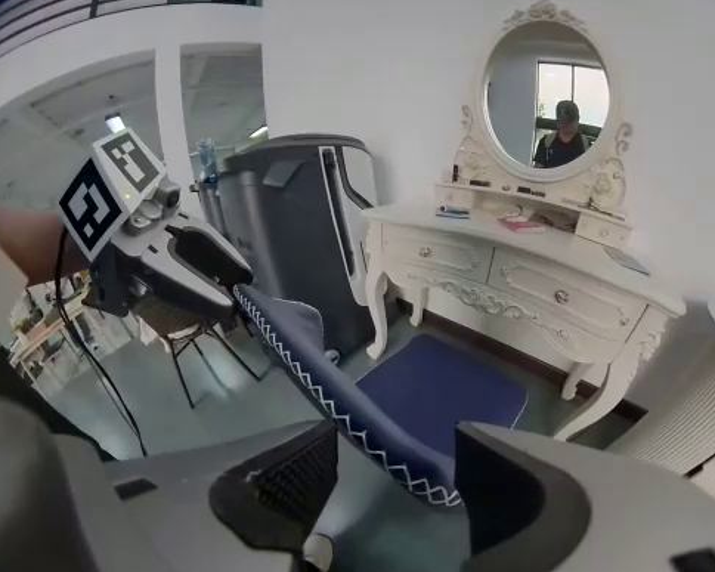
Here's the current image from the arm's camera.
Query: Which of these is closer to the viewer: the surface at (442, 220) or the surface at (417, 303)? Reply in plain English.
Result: Closer: the surface at (442, 220)
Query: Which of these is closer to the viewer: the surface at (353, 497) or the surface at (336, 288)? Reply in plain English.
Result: Closer: the surface at (353, 497)
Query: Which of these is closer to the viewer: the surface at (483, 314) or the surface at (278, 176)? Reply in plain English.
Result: Closer: the surface at (278, 176)
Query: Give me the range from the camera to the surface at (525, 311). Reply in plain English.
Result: 49.0 cm or so.
